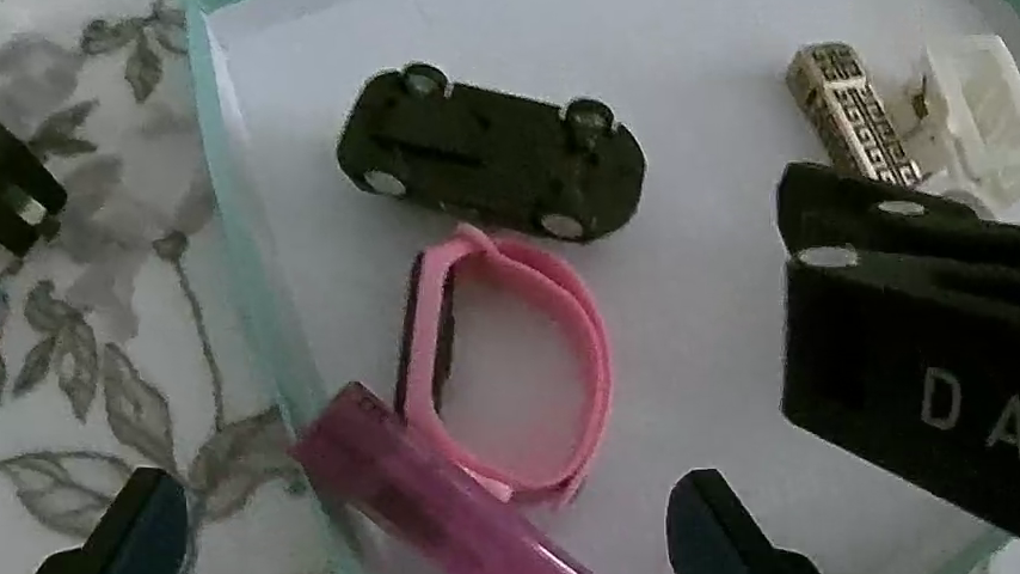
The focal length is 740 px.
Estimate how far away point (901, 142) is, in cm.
17.7
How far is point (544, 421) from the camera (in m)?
0.171
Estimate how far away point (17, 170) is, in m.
0.182
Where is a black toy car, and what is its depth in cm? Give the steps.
Pixel: (468, 151)
Opposite edges: (347, 121), (641, 183)
Size in the image = sqrt((641 - 347)^2 + (183 - 121)^2) = 300 px
Physical size ≈ 7.3 cm
Distance from the camera = focal length * physical size / size in the image = 740 * 7.3 / 300 = 18.0 cm
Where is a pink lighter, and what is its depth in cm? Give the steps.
Pixel: (362, 458)
Opposite edges: (432, 560), (486, 491)
Size in the image = sqrt((486 - 432)^2 + (560 - 491)^2) = 88 px
Physical size ≈ 1.8 cm
Distance from the camera = focal length * physical size / size in the image = 740 * 1.8 / 88 = 15.1 cm
